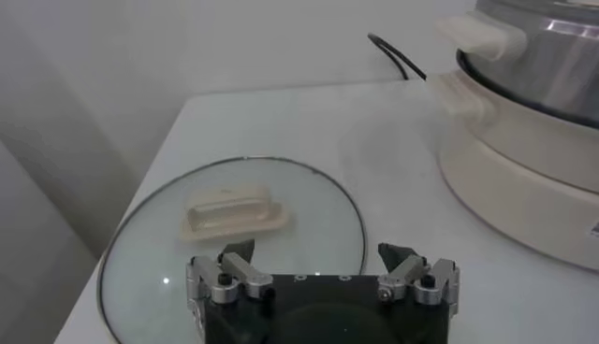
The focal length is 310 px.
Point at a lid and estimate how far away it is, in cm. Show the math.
Location: (316, 245)
Edge pixels: (98, 297), (345, 192)
Size in pixels = √((345 − 98)² + (297 − 192)²) = 268 px
True size ≈ 28.8 cm
Depth = focal length × true size ÷ size in pixels = 310 × 28.8 ÷ 268 = 33.3 cm
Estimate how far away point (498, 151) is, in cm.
30.1
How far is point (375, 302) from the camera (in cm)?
14.3
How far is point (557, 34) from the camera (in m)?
0.228
